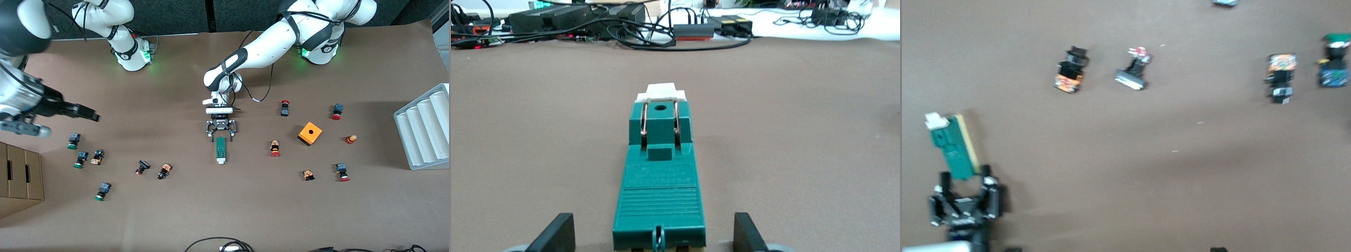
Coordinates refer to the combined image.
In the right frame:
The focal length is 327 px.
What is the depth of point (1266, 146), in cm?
55.2
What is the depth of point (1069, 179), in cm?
61.9
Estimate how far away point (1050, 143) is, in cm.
60.7
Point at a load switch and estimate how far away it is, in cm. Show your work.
Location: (955, 147)
Opposite edges: (943, 116), (966, 180)
Size in the image = √((966 − 943)² + (180 − 116)²) = 68 px
Physical size ≈ 12.6 cm
Distance = focal length × physical size / size in the image = 327 × 12.6 / 68 = 60.6 cm
